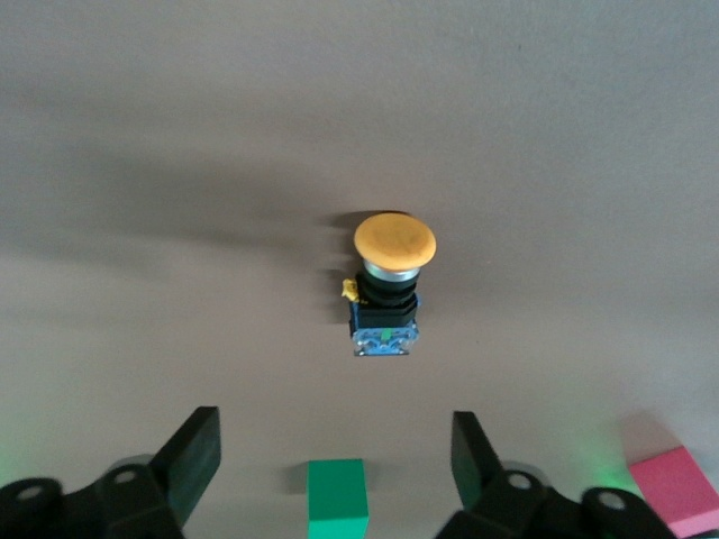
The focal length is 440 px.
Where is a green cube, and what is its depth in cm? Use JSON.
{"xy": [337, 494], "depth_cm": 35.9}
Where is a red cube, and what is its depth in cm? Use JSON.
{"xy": [677, 487], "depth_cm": 42.3}
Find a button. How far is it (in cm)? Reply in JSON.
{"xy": [388, 282], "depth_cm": 21.0}
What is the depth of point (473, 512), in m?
0.092
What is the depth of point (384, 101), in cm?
18.2
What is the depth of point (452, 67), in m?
0.176
